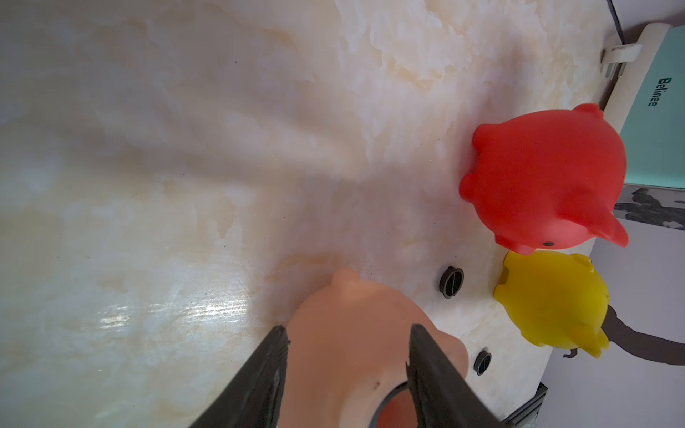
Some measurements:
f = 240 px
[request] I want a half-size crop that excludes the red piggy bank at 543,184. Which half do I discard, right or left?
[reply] right
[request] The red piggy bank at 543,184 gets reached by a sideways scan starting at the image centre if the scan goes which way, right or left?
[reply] right
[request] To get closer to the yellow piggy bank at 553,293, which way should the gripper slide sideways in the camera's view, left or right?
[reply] right
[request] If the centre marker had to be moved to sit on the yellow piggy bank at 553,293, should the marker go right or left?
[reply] right
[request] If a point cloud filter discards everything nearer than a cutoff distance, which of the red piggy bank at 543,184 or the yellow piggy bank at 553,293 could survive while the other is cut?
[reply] the yellow piggy bank
